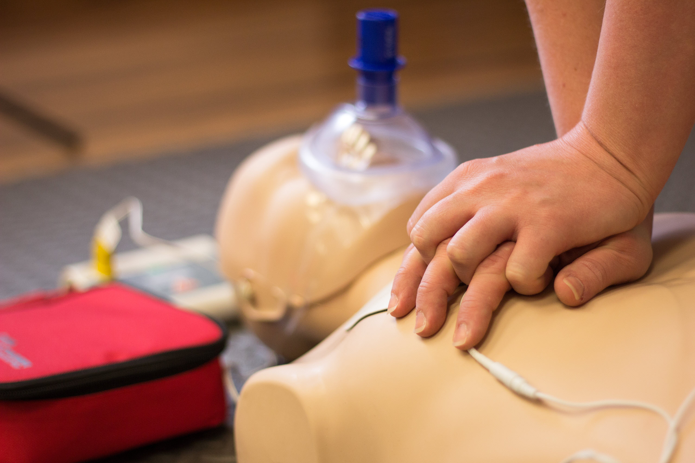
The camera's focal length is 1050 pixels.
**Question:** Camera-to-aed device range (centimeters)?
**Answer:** 136.8

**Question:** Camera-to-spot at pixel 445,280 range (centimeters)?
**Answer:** 74.5

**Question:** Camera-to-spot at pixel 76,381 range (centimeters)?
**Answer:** 90.0

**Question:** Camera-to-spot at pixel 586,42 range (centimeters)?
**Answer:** 85.0

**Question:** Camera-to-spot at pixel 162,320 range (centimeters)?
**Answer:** 100.8

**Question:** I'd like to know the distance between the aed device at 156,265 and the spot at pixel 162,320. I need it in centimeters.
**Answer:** 36.9

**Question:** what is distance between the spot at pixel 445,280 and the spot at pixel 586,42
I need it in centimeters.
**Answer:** 24.9

